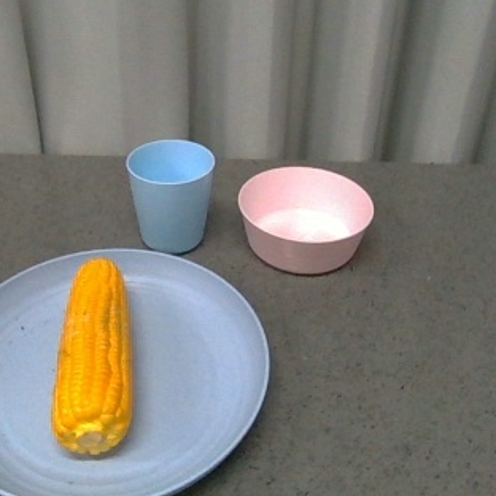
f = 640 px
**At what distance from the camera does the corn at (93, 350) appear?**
40.6 centimeters

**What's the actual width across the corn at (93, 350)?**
4.7 centimeters

